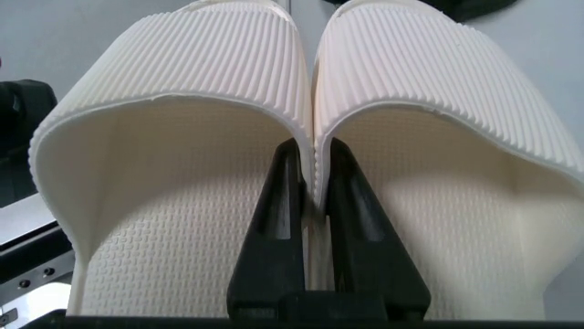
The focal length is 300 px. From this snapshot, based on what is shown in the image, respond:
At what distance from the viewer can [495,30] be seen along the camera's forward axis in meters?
0.36
